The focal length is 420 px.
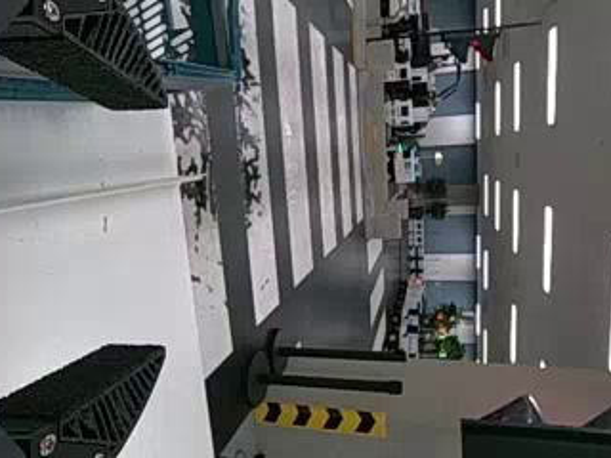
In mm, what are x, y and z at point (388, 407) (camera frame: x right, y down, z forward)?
(499, 1070, 2458)

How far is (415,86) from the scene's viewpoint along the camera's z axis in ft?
29.584

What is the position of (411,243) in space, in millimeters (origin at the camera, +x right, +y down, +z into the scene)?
(3620, 487, 13996)

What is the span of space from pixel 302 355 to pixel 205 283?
1094 millimetres

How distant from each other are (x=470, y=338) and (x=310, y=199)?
38.531 feet

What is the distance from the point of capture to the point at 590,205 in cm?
419.5

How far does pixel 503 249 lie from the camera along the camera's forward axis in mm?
9310

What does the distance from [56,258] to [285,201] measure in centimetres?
274.6

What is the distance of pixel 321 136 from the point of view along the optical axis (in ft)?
13.598

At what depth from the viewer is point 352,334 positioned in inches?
215.91

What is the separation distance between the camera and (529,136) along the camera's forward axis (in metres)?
6.760

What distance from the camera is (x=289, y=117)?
127.68 inches

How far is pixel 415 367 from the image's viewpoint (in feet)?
9.521

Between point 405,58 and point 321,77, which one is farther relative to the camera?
point 405,58

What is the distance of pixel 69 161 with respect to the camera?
0.409m

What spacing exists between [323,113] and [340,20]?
1672 mm

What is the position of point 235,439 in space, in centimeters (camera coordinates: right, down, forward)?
(-38.3, 116.9, 230.1)

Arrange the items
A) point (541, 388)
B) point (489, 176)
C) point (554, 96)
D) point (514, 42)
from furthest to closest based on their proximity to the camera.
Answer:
1. point (489, 176)
2. point (514, 42)
3. point (554, 96)
4. point (541, 388)

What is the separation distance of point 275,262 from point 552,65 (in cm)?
488.8

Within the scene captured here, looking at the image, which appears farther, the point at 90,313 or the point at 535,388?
the point at 535,388

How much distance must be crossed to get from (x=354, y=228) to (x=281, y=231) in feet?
9.044

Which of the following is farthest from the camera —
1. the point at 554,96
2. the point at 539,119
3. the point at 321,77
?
the point at 539,119
